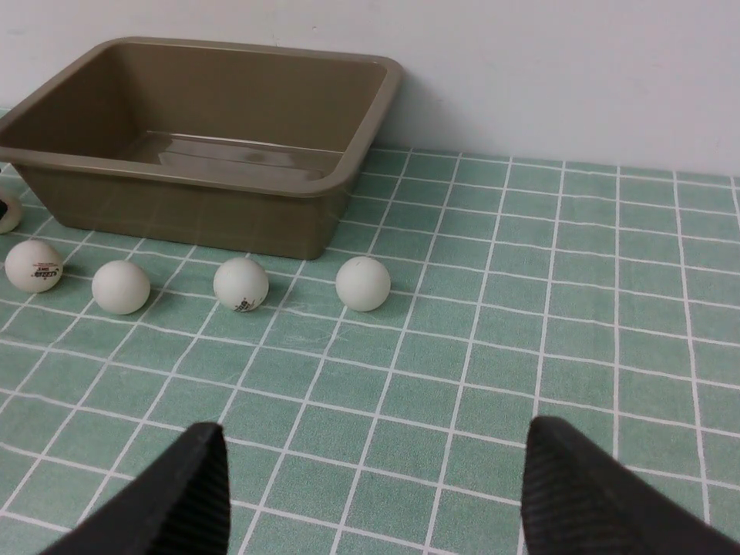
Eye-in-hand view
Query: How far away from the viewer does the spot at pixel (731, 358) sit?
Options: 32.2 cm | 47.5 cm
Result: 47.5 cm
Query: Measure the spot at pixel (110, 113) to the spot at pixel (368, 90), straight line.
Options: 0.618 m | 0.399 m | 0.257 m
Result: 0.257 m
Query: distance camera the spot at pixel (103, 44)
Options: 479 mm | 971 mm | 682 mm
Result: 682 mm
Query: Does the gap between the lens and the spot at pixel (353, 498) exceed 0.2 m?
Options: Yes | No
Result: Yes
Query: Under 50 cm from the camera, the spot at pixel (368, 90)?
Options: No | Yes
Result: No
